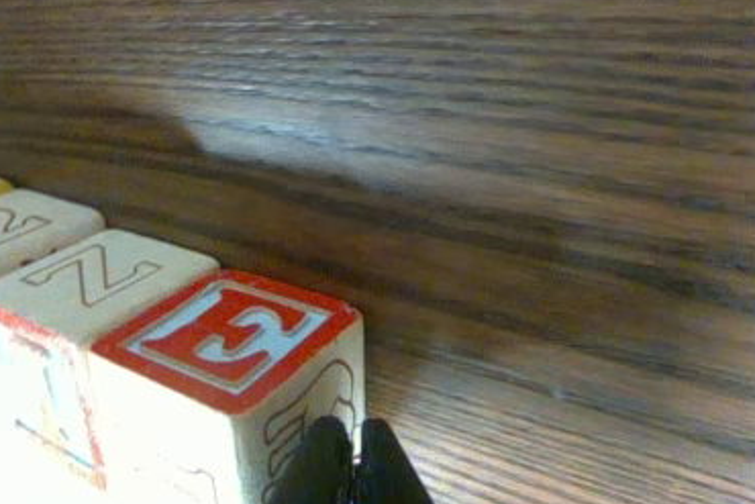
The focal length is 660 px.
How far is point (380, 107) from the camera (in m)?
0.089
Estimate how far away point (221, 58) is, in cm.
10.1
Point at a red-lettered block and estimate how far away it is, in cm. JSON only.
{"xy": [233, 364], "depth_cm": 9.0}
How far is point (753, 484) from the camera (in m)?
0.080
